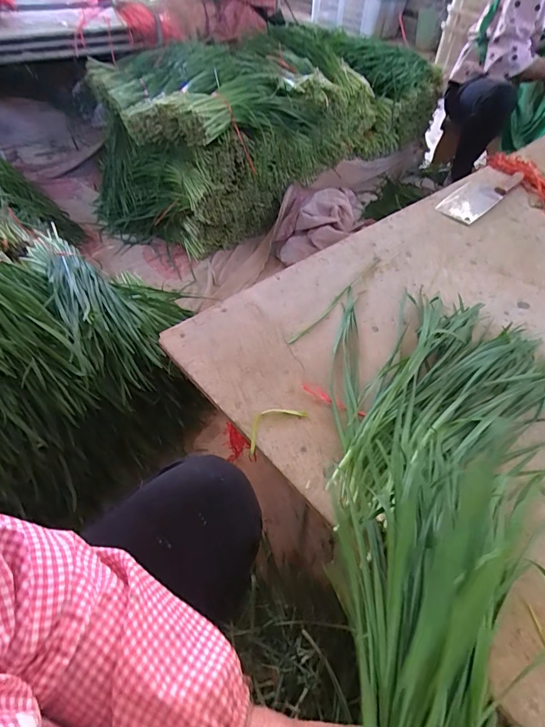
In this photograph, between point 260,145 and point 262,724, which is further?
point 260,145

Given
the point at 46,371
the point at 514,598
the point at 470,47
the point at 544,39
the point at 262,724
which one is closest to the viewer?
the point at 262,724

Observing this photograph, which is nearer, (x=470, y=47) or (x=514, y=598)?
(x=514, y=598)

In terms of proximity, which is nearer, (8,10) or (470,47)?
(8,10)

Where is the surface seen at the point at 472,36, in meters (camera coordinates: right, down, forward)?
(0.698, -1.140, 1.393)

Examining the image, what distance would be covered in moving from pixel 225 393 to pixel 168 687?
0.315 metres

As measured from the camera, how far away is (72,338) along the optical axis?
0.660 metres

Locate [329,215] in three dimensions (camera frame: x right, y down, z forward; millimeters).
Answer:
(179, -466, 1260)

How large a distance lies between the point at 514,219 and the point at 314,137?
0.647 m

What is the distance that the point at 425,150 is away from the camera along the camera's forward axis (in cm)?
164.2

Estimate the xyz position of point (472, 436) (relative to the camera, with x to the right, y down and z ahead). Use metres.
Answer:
(0.234, 0.086, 0.469)

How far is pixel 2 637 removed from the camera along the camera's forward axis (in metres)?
0.225

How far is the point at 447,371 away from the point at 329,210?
87.3 cm

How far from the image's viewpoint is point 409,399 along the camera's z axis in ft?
1.565

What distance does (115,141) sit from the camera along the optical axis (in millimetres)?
1448

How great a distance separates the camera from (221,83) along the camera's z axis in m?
1.043

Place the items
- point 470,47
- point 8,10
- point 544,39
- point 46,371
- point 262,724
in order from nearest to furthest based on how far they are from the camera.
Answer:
point 262,724, point 46,371, point 8,10, point 544,39, point 470,47

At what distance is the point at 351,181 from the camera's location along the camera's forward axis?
1.423 m

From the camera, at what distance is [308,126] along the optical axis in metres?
1.173

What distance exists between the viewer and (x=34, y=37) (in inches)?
44.22

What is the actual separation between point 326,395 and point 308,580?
1.347ft

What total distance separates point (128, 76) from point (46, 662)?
4.943 ft

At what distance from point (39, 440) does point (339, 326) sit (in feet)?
1.602
